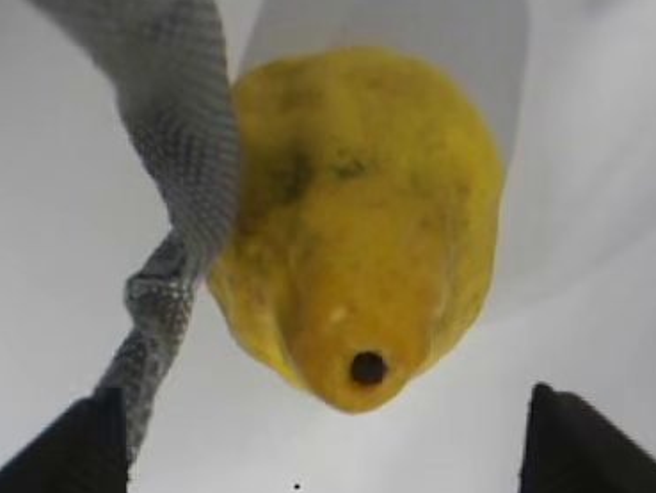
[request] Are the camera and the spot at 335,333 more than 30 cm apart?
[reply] No.
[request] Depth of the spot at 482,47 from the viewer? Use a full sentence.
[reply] The spot at 482,47 is at a depth of 22.0 cm.
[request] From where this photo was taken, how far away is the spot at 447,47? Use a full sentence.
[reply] The camera is separated from the spot at 447,47 by 22.0 cm.
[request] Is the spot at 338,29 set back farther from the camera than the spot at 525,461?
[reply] Yes.
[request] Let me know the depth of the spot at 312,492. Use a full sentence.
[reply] The distance from the camera to the spot at 312,492 is 23.5 cm.
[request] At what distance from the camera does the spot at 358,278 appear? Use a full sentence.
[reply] The scene depth at the spot at 358,278 is 14.2 cm.
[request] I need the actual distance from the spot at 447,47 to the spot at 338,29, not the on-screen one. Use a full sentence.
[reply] Going straight from the spot at 447,47 to the spot at 338,29 covers 2.8 cm.
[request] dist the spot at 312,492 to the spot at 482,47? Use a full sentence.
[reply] Going straight from the spot at 312,492 to the spot at 482,47 covers 12.5 cm.
